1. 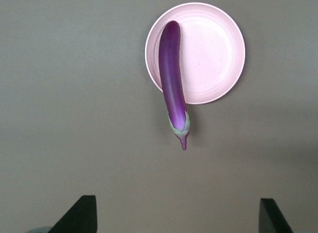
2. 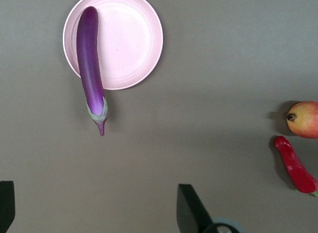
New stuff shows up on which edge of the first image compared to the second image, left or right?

left

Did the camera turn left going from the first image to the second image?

no

